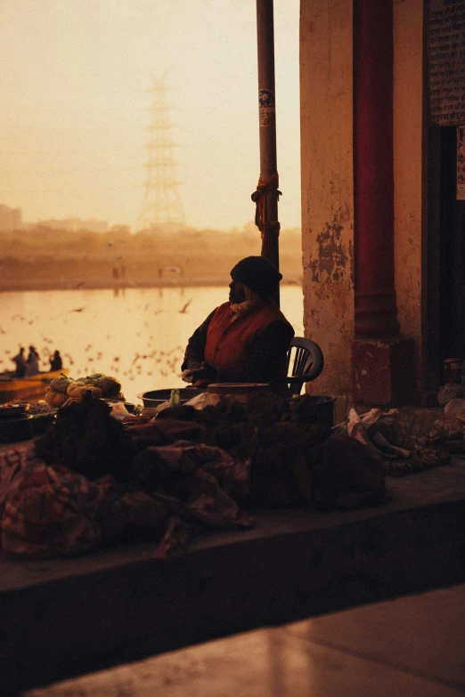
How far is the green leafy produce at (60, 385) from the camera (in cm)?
521.5
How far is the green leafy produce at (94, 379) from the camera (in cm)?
540.2
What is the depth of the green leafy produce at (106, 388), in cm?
527.7
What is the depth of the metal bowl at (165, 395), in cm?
448.8
